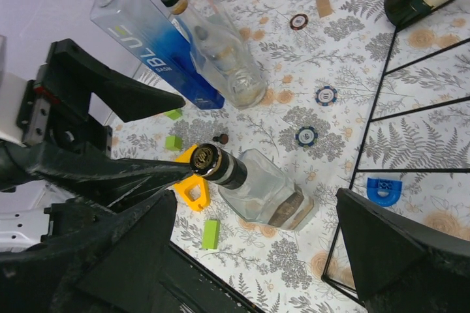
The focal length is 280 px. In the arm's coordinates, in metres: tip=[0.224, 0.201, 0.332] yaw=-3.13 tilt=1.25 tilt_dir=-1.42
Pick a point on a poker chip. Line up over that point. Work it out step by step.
Poker chip: pixel (326, 94)
Spot straight below the gripper: (340, 238)
Error right in the picture: about 0.001 m
Error up in the picture: about 0.252 m
Picture right, in the arm's axes = (cos(yaw), sin(yaw)) = (cos(-3.13), sin(-3.13)) = (-1.000, -0.012)
Picture up, in the arm's axes = (-sin(yaw), cos(yaw)) = (0.012, -1.000)
Move = error right * picture right + error up * picture up = 0.001 * (-1.000, -0.012) + 0.252 * (0.012, -1.000) = (0.002, -0.252) m
Target = tip + move = (0.224, 0.201) + (0.002, -0.252) = (0.226, -0.051) m
Length of the move = sqrt(0.002^2 + (-0.252)^2) = 0.252 m
Lined up already (within 0.02 m)? 0.252 >= 0.02, so no
